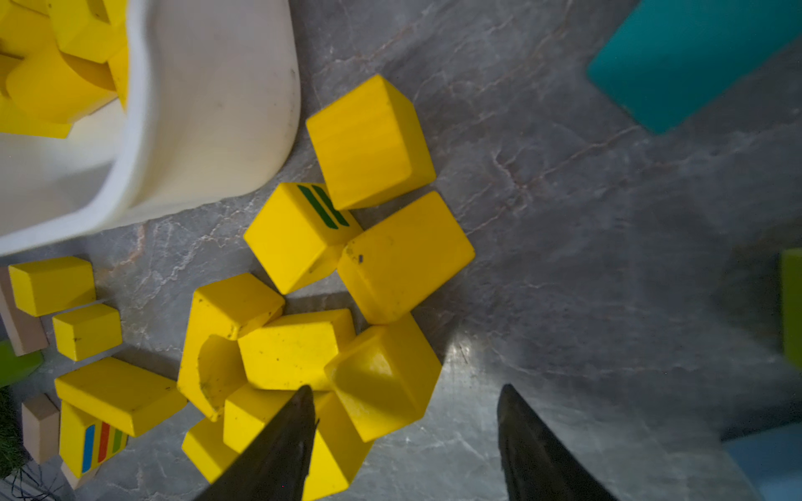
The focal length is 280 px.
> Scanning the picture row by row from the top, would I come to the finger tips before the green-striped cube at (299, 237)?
no
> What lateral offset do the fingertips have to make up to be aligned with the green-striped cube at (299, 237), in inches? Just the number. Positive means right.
-1.5
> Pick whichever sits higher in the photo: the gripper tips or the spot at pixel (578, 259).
the spot at pixel (578, 259)
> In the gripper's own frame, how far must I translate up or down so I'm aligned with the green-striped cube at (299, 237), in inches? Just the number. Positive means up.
1.8
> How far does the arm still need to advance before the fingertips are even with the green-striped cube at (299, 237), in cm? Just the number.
2.8
